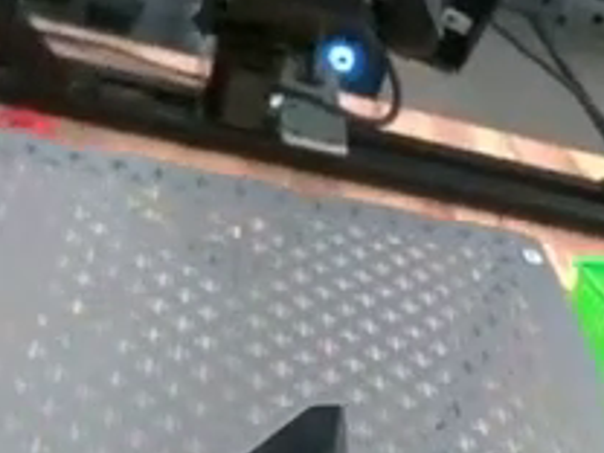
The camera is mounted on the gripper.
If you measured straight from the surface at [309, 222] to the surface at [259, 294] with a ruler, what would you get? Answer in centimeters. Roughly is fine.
Looks like 6 cm.
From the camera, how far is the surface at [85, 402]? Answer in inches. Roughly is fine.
It's about 10 in away.
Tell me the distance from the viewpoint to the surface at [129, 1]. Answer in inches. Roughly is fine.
Close to 104 in.
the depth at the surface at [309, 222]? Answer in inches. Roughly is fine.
Estimated at 15 in.
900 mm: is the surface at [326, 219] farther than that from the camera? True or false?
False.
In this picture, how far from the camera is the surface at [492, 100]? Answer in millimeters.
Estimated at 3557 mm.
